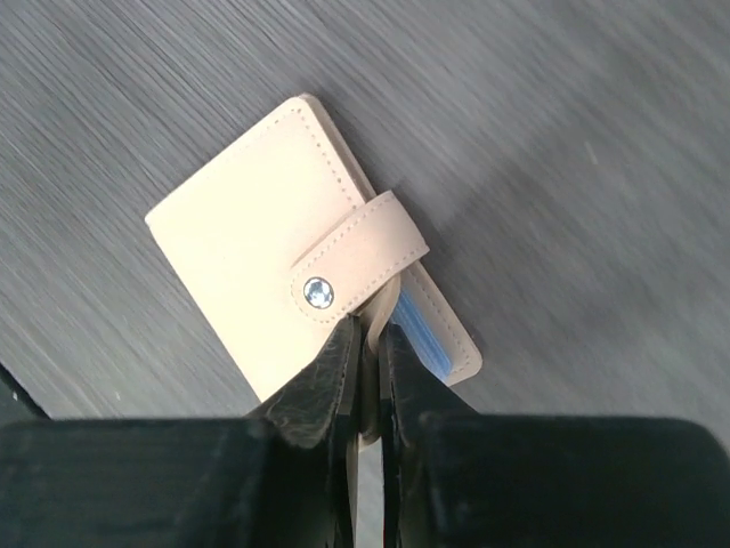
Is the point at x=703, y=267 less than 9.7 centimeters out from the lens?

No.

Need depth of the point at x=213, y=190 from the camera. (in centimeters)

16

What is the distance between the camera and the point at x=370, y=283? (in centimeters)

14

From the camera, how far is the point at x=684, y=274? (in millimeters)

131

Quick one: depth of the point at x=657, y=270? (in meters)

0.13

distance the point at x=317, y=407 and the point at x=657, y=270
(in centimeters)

10

